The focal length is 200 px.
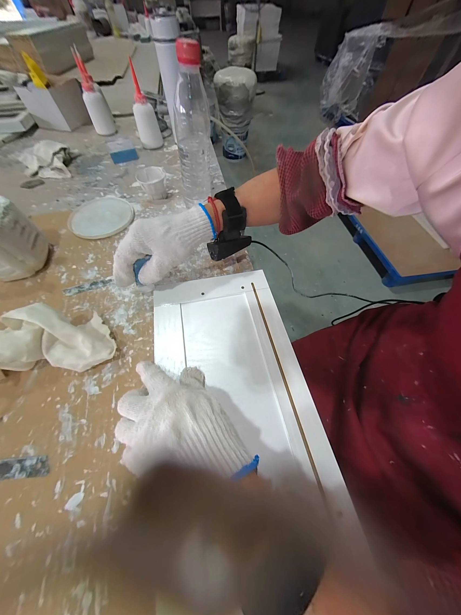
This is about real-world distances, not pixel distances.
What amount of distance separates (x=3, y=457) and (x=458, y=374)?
46.8 centimetres

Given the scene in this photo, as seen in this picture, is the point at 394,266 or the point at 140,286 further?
the point at 394,266

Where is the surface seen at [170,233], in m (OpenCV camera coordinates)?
(-0.072, -0.089, 0.237)

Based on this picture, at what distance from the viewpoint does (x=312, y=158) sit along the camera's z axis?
23.6 centimetres

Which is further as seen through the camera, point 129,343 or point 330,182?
point 129,343

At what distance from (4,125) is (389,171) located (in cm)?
107.5

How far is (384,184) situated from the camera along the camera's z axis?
0.683 feet

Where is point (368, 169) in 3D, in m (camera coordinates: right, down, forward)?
(0.146, -0.145, 0.208)

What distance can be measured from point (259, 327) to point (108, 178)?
558mm

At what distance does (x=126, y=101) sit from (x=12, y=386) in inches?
56.11

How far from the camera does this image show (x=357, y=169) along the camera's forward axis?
0.21m

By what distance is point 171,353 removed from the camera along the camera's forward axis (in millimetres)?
255

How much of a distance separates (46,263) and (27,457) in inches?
11.78

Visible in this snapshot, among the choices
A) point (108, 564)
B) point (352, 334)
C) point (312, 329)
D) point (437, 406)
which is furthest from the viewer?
point (312, 329)

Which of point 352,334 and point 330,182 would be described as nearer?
point 330,182

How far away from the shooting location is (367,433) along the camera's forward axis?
0.26m

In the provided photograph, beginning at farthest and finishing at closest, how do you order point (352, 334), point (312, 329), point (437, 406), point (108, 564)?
point (312, 329) > point (352, 334) > point (437, 406) > point (108, 564)

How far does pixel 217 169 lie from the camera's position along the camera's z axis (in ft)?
1.73

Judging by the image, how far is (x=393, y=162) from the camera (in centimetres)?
19.4

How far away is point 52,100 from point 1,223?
0.63m

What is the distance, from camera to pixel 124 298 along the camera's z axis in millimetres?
314

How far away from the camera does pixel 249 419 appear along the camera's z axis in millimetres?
222

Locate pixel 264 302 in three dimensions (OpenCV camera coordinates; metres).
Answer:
(0.052, -0.008, 0.300)
